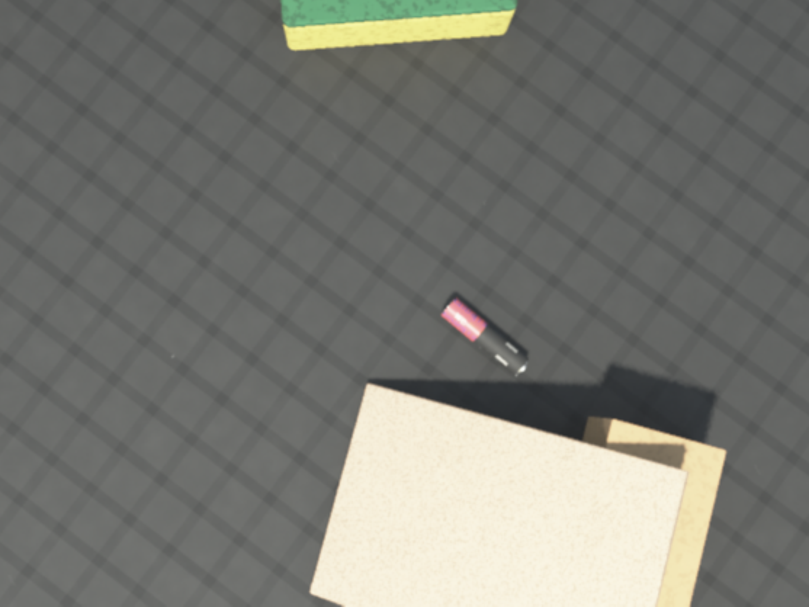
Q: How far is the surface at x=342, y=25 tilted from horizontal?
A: 87°
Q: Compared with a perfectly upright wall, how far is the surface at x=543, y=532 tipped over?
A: 64°
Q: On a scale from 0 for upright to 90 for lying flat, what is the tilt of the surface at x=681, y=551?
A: 90°
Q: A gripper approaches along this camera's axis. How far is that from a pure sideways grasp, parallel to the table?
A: 85°
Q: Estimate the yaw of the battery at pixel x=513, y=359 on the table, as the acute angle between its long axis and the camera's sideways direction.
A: 40°
